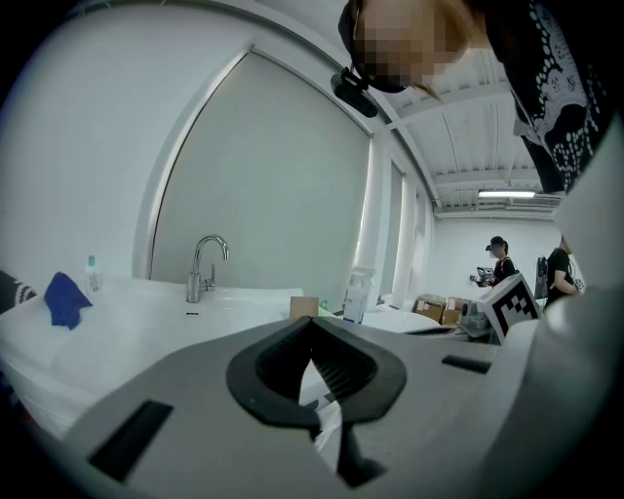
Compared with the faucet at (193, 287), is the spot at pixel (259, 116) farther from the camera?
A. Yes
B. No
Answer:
A
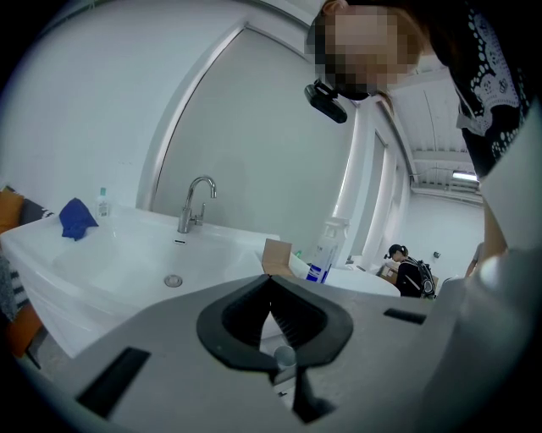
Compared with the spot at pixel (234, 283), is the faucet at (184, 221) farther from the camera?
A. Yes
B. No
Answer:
A
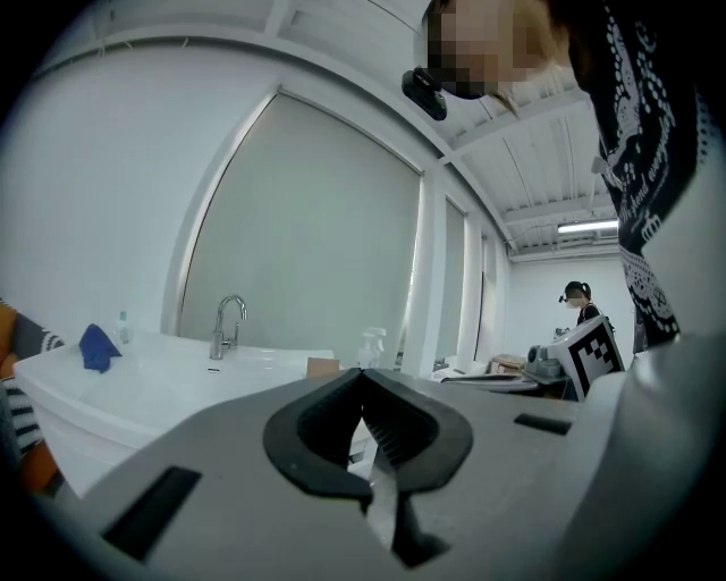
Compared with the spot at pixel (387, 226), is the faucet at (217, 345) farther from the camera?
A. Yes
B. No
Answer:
B
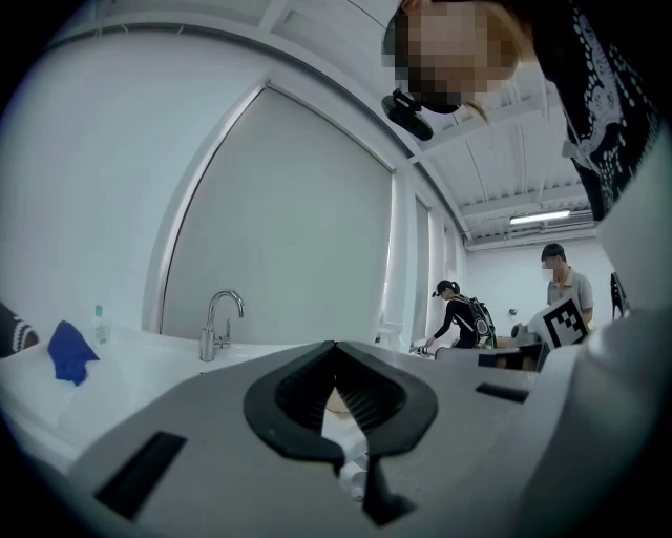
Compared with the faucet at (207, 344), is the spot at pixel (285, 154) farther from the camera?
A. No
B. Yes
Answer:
B
